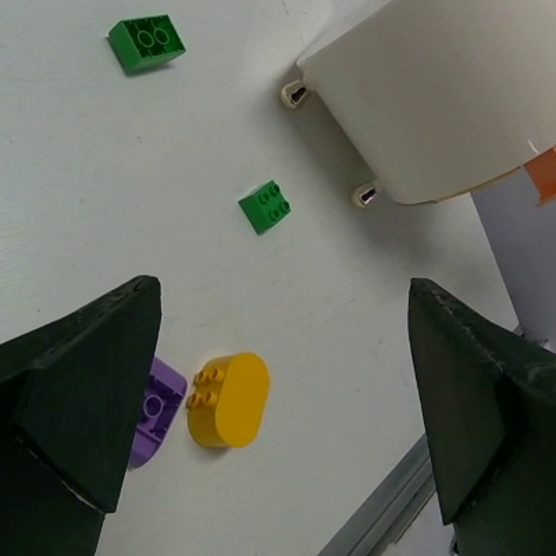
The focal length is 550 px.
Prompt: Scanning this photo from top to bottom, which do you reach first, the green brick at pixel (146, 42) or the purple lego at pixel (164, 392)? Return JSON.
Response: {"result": "the green brick"}

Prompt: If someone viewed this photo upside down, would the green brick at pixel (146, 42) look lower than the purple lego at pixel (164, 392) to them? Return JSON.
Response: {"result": "yes"}

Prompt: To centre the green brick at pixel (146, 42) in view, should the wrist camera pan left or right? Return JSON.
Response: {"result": "left"}

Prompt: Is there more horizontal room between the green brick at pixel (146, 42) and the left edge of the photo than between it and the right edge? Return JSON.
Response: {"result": "no"}

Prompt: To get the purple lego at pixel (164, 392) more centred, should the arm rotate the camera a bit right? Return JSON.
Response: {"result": "no"}

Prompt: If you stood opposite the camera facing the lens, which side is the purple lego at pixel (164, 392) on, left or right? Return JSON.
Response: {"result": "right"}

